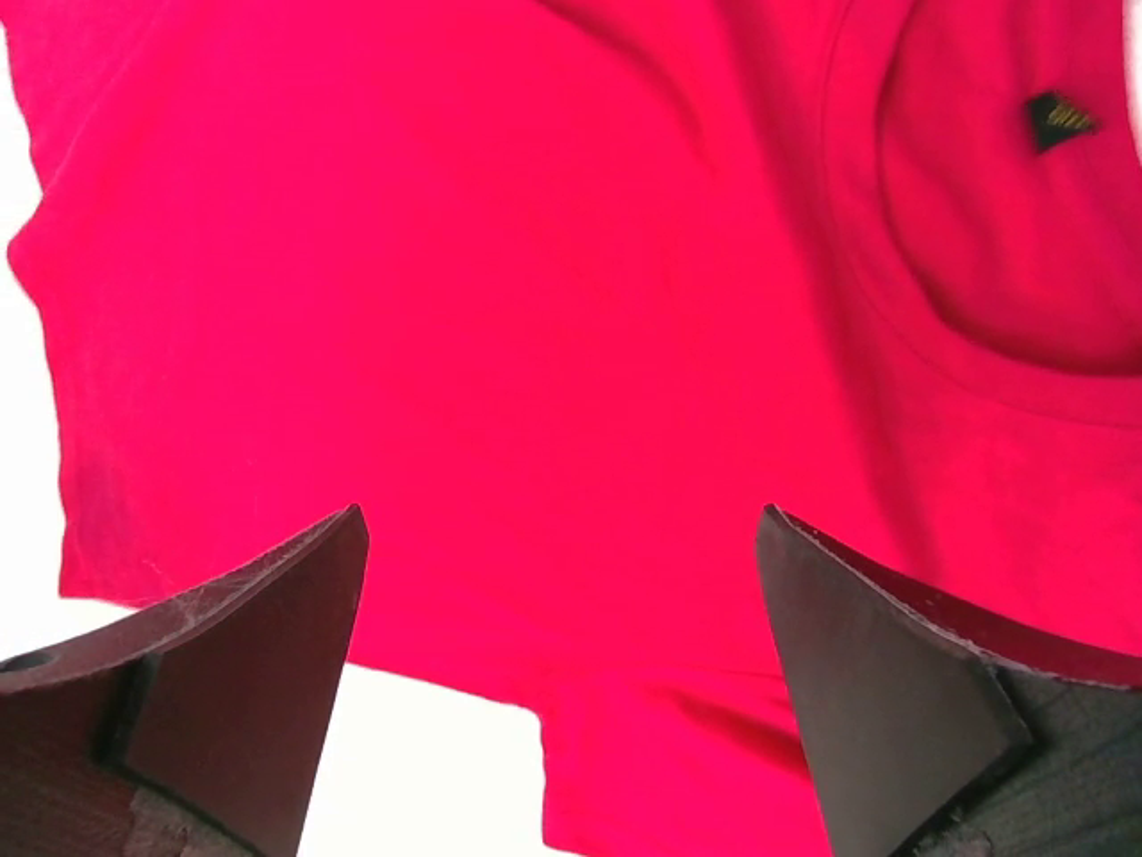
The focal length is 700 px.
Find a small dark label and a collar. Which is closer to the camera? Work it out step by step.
Small dark label: at (1062, 118), depth ≈ 20.5 cm
Collar: at (894, 297), depth ≈ 23.1 cm
Comparison: 20.5 < 23.1
Answer: small dark label
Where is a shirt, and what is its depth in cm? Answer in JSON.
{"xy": [500, 304], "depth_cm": 30.4}
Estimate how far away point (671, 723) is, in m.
0.289
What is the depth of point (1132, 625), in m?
0.214
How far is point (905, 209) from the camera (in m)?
0.226
